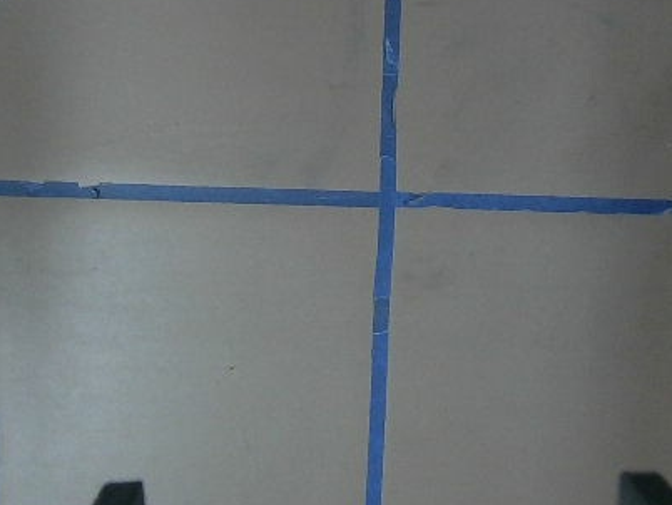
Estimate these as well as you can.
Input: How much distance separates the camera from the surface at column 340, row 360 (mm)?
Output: Around 495 mm.
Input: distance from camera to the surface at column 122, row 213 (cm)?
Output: Maybe 47.6 cm.
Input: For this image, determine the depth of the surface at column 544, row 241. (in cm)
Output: Approximately 48.9 cm.
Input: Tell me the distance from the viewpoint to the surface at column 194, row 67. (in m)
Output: Its depth is about 0.466 m.
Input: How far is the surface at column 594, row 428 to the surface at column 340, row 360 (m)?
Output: Just about 0.169 m.
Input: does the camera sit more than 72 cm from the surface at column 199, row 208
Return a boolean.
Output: false
